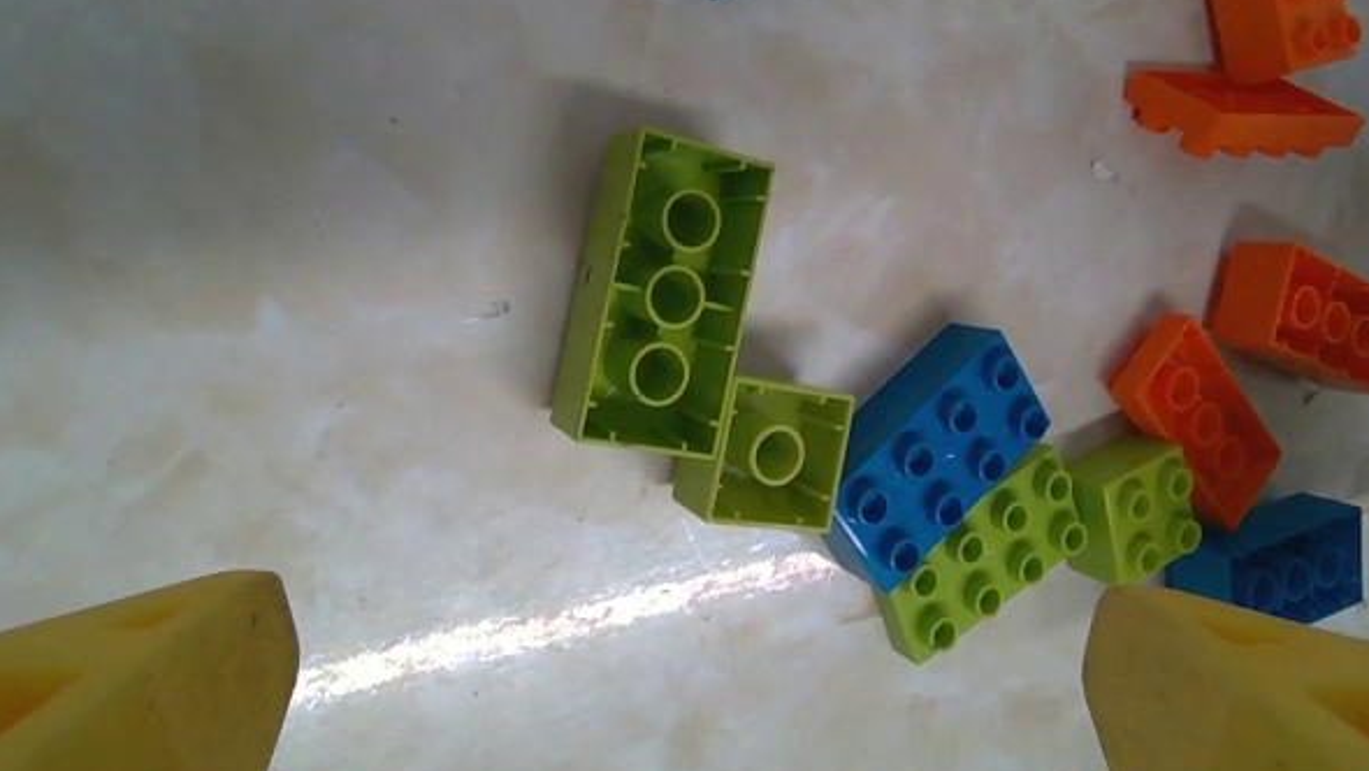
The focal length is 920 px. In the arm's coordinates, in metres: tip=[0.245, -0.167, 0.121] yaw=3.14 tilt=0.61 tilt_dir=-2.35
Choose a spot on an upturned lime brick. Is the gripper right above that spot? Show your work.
Upturned lime brick: at (660, 291)
Spot straight below the gripper: (462, 438)
Gap right in the image ≈ 0.037 m
Gap up in the image ≈ 0.031 m
Image right, in the arm's axes = (cos(yaw), sin(yaw)) = (cos(3.14), sin(3.14)) = (-1.000, 0.002)
Image up, in the arm's axes = (-sin(yaw), cos(yaw)) = (-0.002, -1.000)
Move = gap right * image right + gap up * image up = 0.037 * (-1.000, 0.002) + 0.031 * (-0.002, -1.000) = (-0.037, -0.031) m
New position = tip + move = (0.245, -0.167) + (-0.037, -0.031) = (0.208, -0.198) m
Distance to move = sqrt((-0.037)^2 + (-0.031)^2) = 0.048 m
Lined up (within 0.02 m)? 0.048 >= 0.02, so no
